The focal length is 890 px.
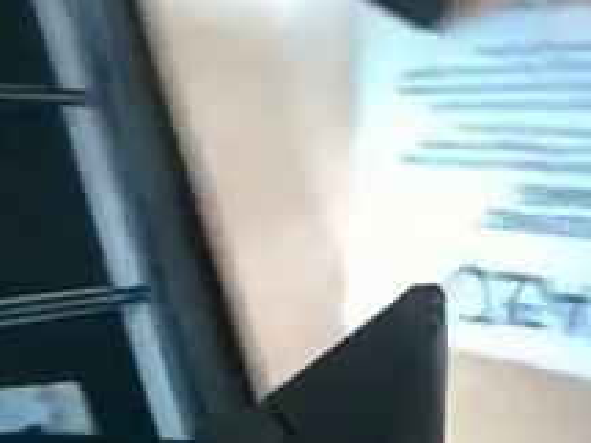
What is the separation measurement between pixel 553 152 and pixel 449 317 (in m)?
0.040

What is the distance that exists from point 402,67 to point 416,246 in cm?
3.4

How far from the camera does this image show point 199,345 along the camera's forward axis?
9.32 inches

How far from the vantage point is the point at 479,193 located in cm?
15.4

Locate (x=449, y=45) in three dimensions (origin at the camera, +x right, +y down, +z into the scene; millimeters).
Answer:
(27, -31, 157)

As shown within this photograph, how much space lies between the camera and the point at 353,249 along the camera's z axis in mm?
188

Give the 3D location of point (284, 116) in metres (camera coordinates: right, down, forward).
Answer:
(-0.002, -0.024, 0.206)

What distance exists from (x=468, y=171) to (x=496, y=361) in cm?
3.4

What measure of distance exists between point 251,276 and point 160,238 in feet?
0.118

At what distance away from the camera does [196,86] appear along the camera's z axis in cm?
24.0

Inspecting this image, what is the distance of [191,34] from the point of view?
0.241 m

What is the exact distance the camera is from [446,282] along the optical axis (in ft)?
0.535

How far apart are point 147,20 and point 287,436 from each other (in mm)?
208

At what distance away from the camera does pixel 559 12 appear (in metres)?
0.135

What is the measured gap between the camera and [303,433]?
0.230ft

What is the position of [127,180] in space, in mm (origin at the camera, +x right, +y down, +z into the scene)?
(-43, -11, 259)

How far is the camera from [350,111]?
18.5 cm
